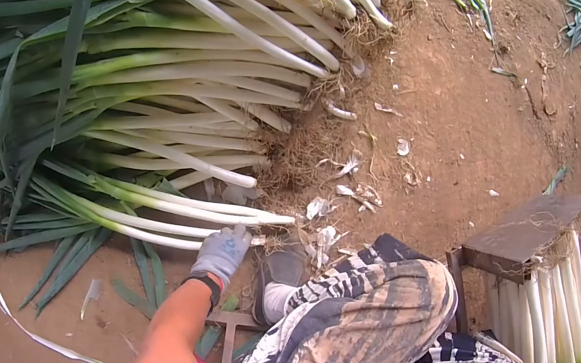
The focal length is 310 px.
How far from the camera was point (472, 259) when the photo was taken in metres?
0.474

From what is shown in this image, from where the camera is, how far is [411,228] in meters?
0.685

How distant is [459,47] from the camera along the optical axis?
2.317ft

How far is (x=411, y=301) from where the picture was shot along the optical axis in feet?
1.014

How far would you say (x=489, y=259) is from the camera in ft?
1.393

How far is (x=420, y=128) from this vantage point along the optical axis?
2.252ft

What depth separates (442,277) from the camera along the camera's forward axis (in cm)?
32.4

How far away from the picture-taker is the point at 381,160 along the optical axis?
0.678 metres

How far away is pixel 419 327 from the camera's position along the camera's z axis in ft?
0.974
